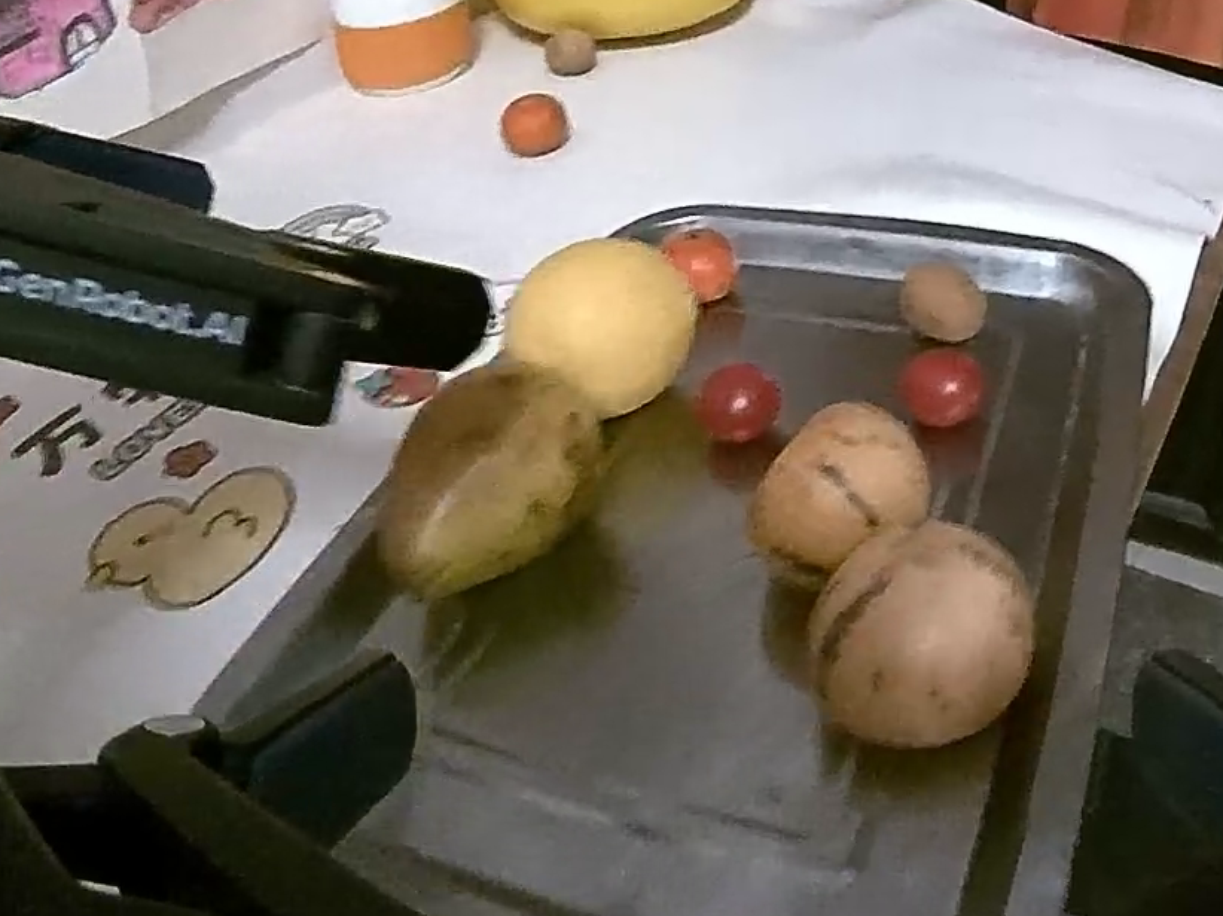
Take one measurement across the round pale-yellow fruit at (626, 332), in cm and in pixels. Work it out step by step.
Physical size ≈ 5.6 cm
Opposite edges: (525, 275), (684, 365)
Size in the image = √((684 − 525)² + (365 − 275)²) = 183 px
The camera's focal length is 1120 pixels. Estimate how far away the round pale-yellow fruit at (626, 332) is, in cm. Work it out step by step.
Depth = focal length × physical size ÷ size in the image = 1120 × 5.6 ÷ 183 = 34.3 cm
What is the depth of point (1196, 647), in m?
1.048
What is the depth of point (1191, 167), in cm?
50.7
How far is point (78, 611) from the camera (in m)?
0.282
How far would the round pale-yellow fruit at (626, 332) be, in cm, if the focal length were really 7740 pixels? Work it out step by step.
Depth = focal length × physical size ÷ size in the image = 7740 × 5.6 ÷ 183 = 236.9 cm
